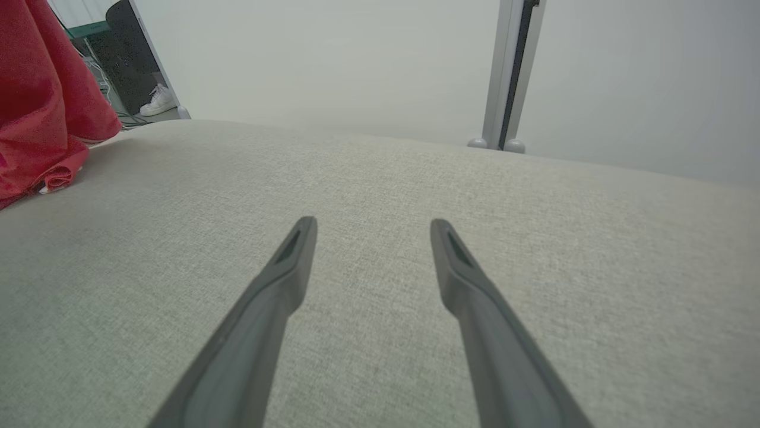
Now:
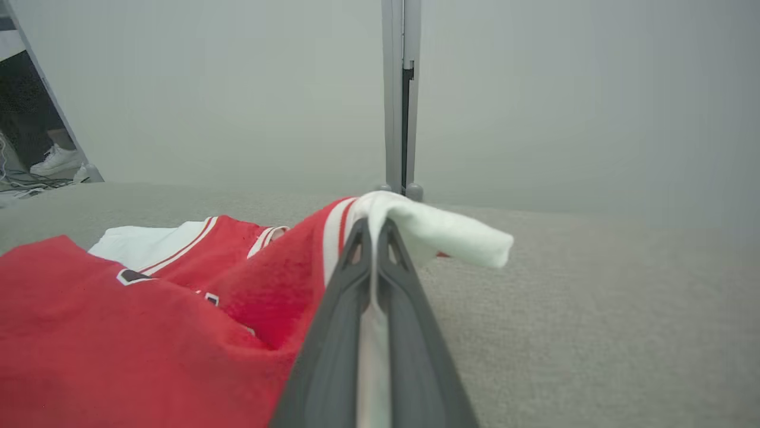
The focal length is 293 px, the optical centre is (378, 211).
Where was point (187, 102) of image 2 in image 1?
[273, 40]
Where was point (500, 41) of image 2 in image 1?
out of view
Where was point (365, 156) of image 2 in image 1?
[461, 104]
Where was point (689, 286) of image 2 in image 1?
out of view
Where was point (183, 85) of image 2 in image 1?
[270, 21]
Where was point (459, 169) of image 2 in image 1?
[578, 126]
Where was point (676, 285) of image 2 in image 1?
out of view
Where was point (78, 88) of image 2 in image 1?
[171, 27]
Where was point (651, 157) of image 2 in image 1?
out of view
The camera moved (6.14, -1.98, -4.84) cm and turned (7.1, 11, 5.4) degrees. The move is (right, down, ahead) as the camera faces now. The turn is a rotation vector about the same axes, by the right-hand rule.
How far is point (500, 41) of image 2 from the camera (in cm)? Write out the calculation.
Match in image 1: out of view, so can't triangulate
Depth ≈ 50.5 cm
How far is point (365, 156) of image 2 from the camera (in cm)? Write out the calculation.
Match in image 1: (461, 104)
Lens distortion: small
Corrected for the turn = (461, 104) rotated by (-7.1, -11, -5.4) degrees = (393, 142)
Shift in x = 393 − 365 = 28 px
Pixels from centre = 393 − 378 = 15 px
Depth = (focal length × move right − pixels from centre × move ahead) / shift = (293 × 6.14 − 15 × (-4.84)) / 28 = (1799.02 − (-72.6)) / 28 = 1871.62 / 28 = 66.8 cm
